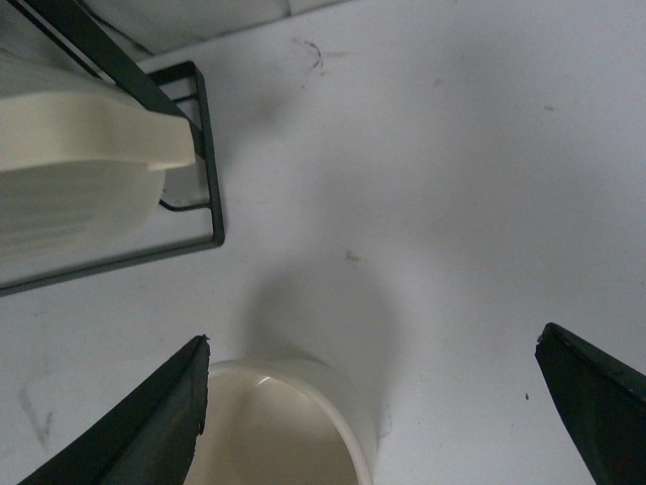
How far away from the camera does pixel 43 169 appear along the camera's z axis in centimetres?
12.2

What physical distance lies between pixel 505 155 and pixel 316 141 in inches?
4.45

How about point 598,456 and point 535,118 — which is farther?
point 535,118

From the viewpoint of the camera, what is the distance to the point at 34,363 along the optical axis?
0.26m

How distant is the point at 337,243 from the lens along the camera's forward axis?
0.786ft

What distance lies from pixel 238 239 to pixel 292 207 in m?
0.04

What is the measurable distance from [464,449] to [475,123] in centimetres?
18.2

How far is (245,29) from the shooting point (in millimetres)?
281

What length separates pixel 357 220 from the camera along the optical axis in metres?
0.24

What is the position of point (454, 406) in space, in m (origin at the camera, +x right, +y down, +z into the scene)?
(0.069, 0.084, 0.210)

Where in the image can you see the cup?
(337, 408)

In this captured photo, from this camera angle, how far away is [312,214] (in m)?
0.25

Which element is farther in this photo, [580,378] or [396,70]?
[396,70]

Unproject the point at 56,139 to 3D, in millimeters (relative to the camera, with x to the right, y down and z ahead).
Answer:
(-72, -29, 107)

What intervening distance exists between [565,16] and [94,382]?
14.48 inches

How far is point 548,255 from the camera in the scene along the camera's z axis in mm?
217

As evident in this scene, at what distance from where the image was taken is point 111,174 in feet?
0.50

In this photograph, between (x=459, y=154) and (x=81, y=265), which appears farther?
(x=81, y=265)
